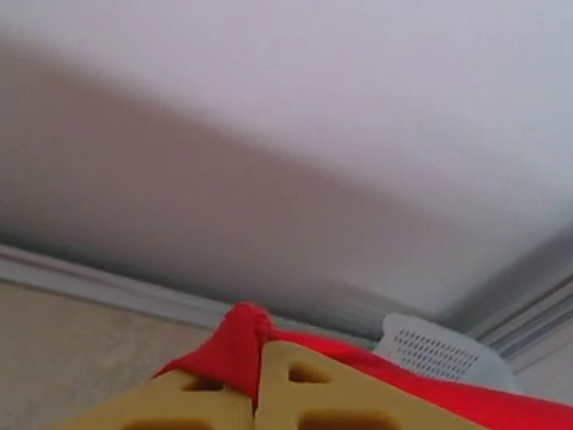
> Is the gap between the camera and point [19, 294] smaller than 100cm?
yes
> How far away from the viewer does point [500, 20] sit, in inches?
25.2in from the camera.
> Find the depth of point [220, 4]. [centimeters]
56.1cm.
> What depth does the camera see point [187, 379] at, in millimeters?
82mm from the camera.
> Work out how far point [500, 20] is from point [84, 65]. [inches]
I get 16.1in.
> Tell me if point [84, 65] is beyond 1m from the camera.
no
